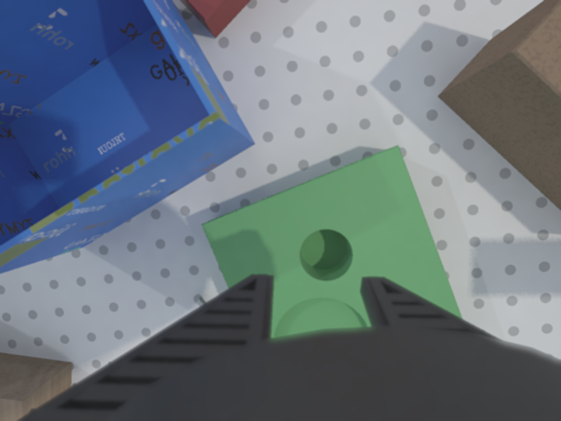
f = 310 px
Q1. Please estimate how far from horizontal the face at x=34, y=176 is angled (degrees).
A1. 89°

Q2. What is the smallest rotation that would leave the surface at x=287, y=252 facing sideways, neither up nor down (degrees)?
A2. 90°

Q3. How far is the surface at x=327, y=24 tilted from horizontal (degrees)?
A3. 0°

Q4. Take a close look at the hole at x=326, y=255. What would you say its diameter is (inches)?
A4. 1 inch

